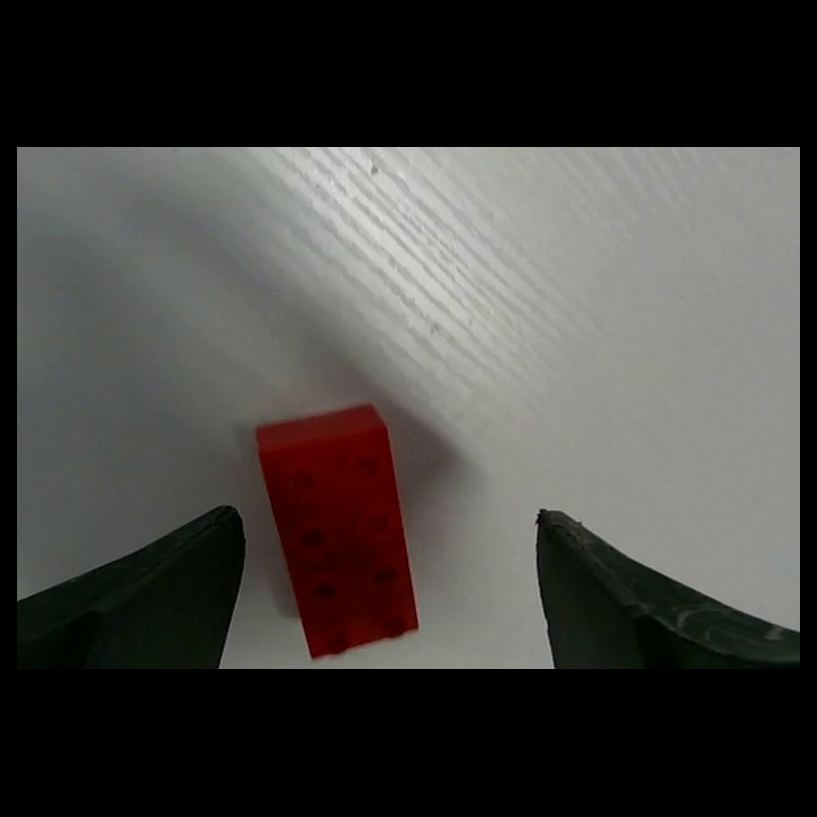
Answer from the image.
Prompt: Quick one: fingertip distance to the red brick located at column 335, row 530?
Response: around 1.5 cm

